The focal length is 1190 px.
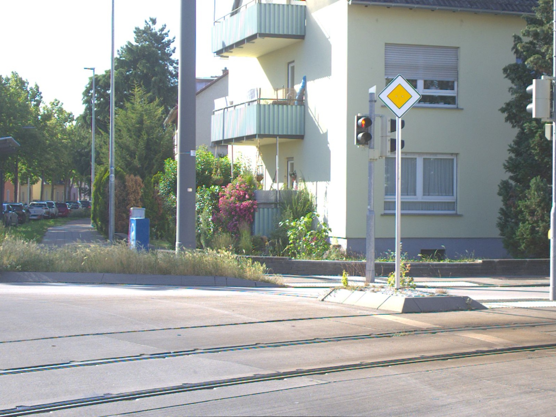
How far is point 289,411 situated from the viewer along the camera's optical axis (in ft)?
26.7

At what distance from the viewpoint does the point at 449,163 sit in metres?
30.9

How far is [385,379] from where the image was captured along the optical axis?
973cm

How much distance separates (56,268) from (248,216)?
1198 centimetres

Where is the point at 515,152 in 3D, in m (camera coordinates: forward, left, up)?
(31.24, -6.21, 1.46)

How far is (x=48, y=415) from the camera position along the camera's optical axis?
7888mm

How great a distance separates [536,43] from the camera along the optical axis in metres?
31.4

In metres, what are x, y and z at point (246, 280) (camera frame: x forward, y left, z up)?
(20.61, 0.55, -1.23)

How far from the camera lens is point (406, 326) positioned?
523 inches

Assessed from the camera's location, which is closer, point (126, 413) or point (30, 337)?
point (126, 413)

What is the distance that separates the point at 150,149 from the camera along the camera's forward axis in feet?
234

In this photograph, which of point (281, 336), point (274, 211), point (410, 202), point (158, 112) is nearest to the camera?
point (281, 336)

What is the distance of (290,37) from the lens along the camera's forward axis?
108 ft

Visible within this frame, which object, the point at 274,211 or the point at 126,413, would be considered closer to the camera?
the point at 126,413

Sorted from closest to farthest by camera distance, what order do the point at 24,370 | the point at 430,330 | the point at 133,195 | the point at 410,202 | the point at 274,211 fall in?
the point at 24,370 → the point at 430,330 → the point at 410,202 → the point at 274,211 → the point at 133,195

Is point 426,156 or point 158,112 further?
point 158,112

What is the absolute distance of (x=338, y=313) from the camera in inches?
564

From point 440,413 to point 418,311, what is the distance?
6284 millimetres

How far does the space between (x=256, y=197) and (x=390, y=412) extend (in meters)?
24.7

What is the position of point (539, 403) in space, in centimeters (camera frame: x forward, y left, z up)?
(876, -192, -142)

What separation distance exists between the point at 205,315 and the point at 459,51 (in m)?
18.7

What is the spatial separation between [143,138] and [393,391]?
205 ft

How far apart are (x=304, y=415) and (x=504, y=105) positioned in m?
24.2
